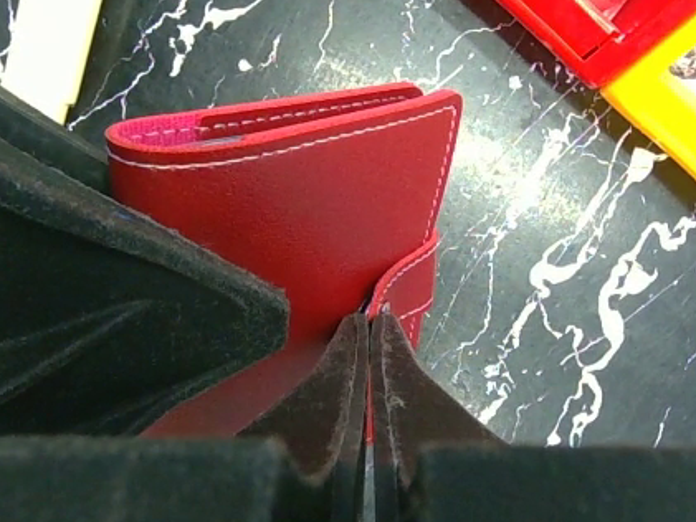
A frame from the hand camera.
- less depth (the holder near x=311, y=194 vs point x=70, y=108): holder near x=311, y=194
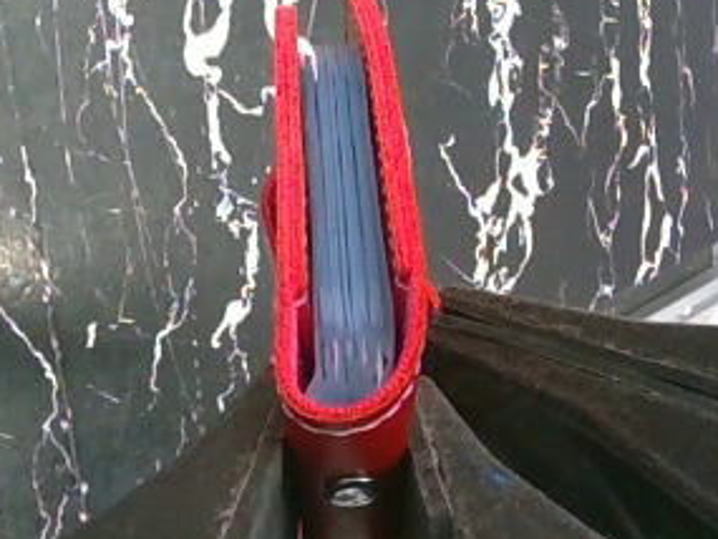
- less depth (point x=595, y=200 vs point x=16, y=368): point x=16, y=368
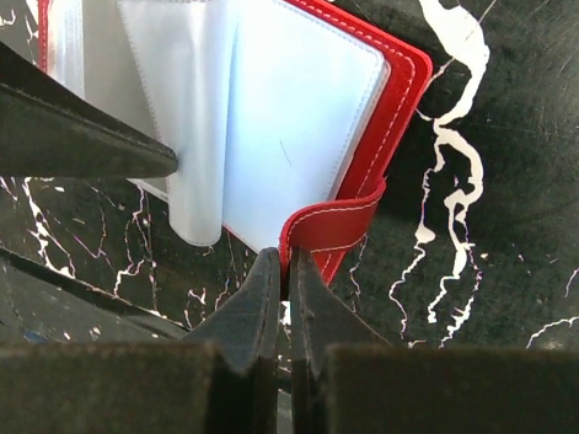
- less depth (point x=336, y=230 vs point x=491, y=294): point x=336, y=230
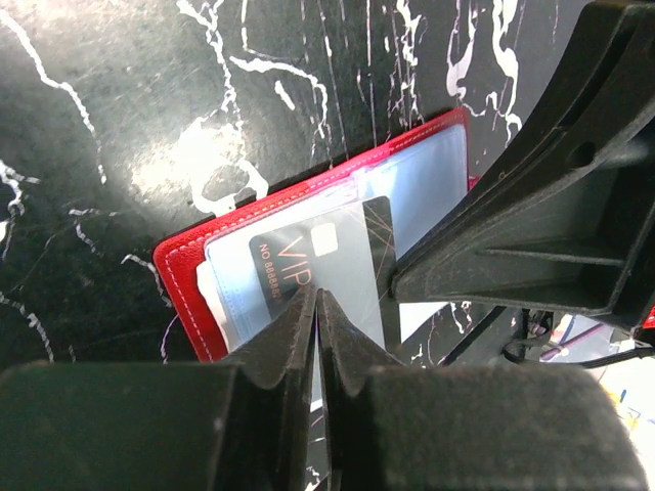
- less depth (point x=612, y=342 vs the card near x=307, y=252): card near x=307, y=252
